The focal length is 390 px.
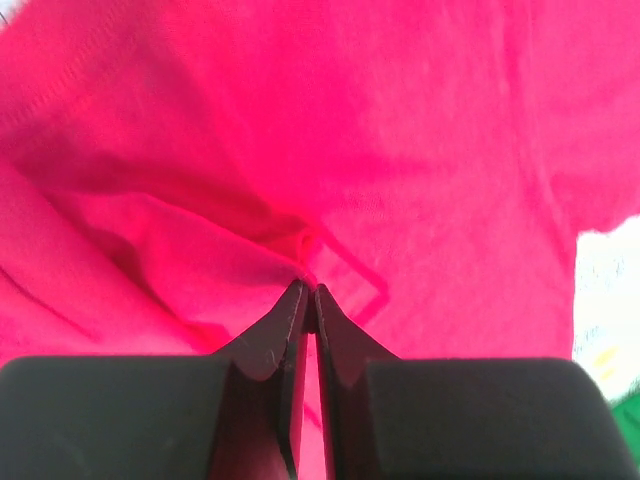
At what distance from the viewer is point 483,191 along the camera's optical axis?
0.208 metres

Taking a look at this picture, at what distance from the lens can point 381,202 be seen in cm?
19.0

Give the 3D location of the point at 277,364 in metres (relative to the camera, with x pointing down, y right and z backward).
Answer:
(0.023, -0.006, -0.073)

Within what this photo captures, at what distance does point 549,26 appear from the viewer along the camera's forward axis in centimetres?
17.0

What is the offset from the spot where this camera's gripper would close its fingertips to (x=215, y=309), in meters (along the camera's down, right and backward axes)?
(0.010, -0.040, -0.019)

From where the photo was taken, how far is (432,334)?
10.26 inches

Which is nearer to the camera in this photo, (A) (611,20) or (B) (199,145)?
(B) (199,145)

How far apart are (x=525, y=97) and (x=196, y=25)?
151 millimetres

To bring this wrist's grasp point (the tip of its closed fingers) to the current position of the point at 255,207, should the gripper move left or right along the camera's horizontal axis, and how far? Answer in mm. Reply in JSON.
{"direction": "left", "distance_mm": 23}

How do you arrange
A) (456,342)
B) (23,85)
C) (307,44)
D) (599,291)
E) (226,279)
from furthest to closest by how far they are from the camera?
(599,291) > (456,342) > (226,279) > (307,44) > (23,85)

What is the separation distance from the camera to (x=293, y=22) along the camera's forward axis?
13.6cm

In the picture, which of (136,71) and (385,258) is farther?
(385,258)

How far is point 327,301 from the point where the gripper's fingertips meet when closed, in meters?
0.031

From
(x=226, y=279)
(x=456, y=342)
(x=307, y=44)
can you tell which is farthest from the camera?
(x=456, y=342)

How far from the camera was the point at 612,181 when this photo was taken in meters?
0.234

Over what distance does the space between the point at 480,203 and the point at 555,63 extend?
0.239 feet

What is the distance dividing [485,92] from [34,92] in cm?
17.6

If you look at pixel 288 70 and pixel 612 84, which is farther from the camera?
pixel 612 84

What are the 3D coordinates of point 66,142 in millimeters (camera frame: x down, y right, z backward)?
(-34, -83, -131)

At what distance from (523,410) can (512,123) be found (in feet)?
0.633

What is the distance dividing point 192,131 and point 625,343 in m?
0.436

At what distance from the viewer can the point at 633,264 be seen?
0.981ft

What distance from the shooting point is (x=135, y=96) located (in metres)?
0.131

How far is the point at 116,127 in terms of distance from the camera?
13.4 cm

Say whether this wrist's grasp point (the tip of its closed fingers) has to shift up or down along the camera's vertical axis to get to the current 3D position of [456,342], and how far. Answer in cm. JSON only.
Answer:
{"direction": "down", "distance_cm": 5.2}

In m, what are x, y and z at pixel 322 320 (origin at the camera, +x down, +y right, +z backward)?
(0.020, 0.003, -0.103)

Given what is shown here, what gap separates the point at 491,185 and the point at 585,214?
87 millimetres
